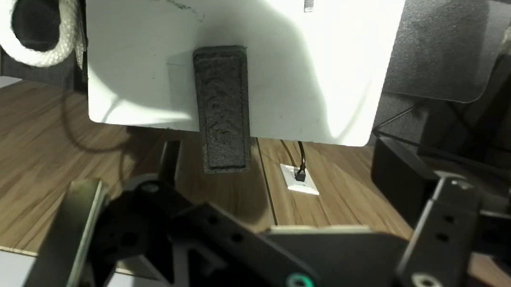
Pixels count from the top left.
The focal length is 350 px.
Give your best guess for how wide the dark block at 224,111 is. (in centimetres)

4.8 centimetres

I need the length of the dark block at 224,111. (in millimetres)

127 millimetres

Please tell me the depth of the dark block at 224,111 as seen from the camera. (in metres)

0.334 metres

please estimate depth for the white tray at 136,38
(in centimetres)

34.7 centimetres

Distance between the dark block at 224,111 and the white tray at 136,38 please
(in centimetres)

11.3 centimetres

